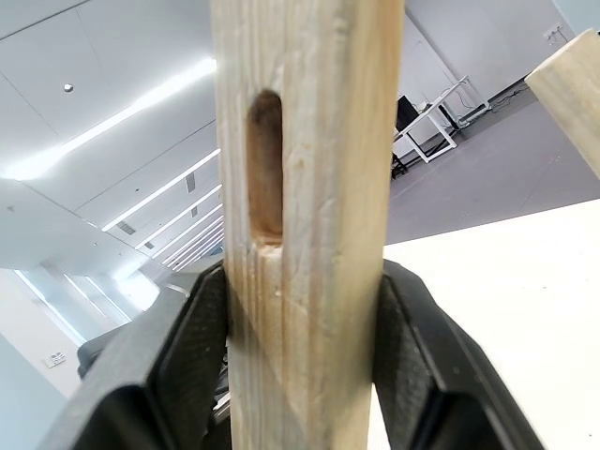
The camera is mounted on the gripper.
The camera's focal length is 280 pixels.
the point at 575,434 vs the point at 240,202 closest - the point at 240,202
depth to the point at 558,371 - 10 in
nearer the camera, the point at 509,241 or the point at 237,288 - the point at 237,288
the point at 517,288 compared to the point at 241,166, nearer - the point at 241,166
